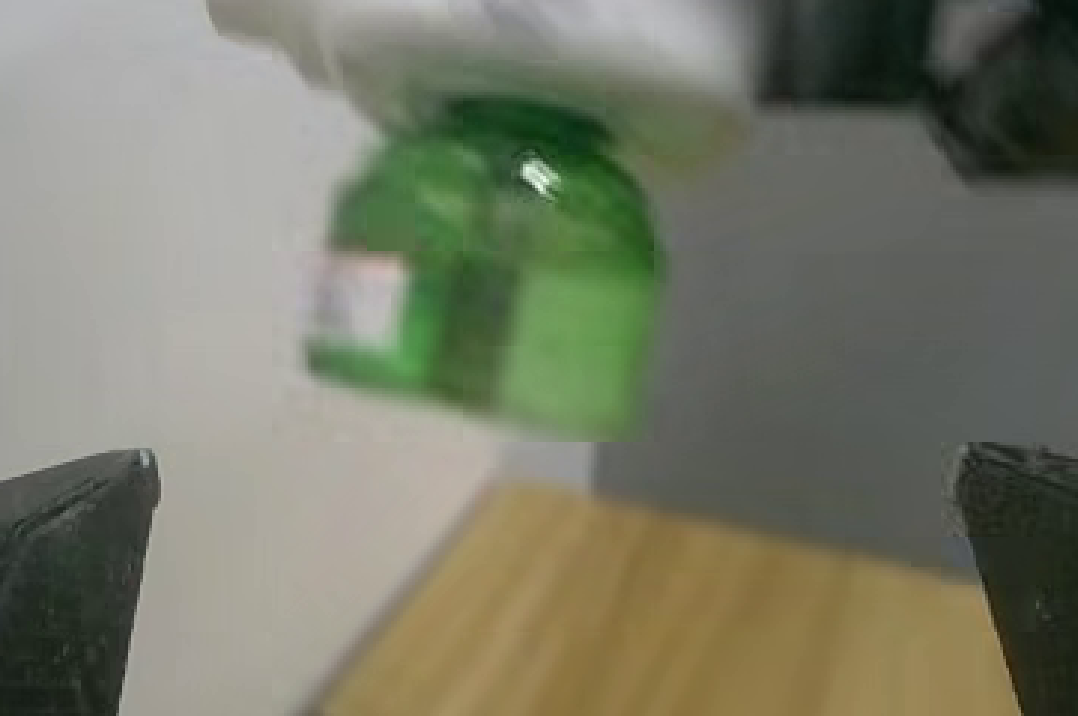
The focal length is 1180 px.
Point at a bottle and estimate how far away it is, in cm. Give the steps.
Pixel: (500, 269)
Edges: (462, 405), (532, 106)
Apparent size = sqrt((532 - 462)^2 + (405 - 106)^2) = 307 px
Physical size ≈ 3.1 cm
Distance = focal length * physical size / apparent size = 1180 * 3.1 / 307 = 11.9 cm
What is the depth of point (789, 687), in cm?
50.3
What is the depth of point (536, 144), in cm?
11.7
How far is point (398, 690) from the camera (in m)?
0.51
